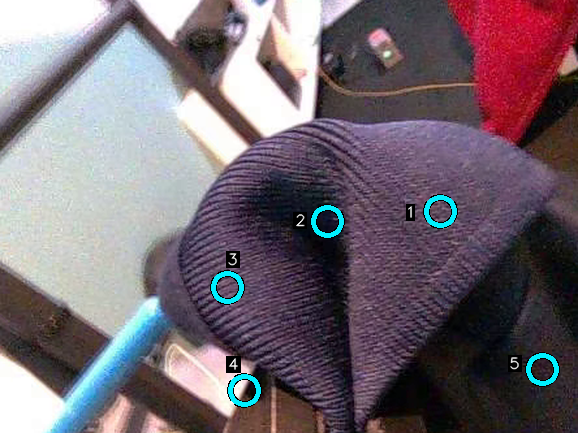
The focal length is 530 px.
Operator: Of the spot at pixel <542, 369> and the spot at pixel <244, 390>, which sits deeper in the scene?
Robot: the spot at pixel <542, 369>
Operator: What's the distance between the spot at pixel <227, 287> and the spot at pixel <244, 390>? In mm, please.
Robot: 15 millimetres
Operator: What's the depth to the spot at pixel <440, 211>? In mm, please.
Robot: 70 millimetres
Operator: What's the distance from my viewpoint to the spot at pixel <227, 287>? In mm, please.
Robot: 74 millimetres
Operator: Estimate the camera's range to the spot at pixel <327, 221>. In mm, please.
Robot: 76 millimetres
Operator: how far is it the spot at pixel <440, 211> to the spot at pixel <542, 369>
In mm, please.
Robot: 46 millimetres
